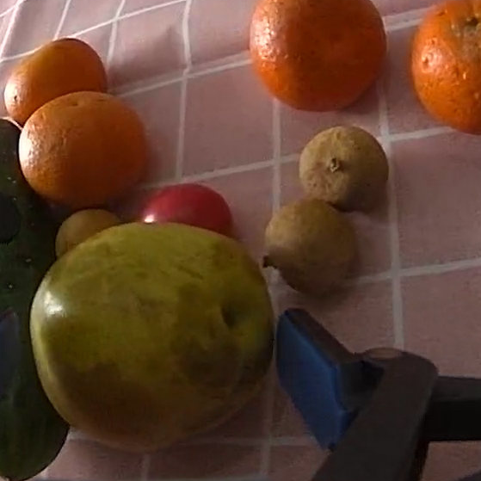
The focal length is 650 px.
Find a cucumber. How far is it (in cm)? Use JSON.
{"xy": [21, 436], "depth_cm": 17.7}
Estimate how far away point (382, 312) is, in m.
0.172
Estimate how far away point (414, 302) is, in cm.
16.8
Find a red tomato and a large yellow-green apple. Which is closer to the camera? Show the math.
Red tomato: at (189, 203), depth ≈ 20.2 cm
Large yellow-green apple: at (151, 327), depth ≈ 14.4 cm
Comparison: 14.4 < 20.2
Closer: large yellow-green apple
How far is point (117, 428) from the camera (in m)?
0.150
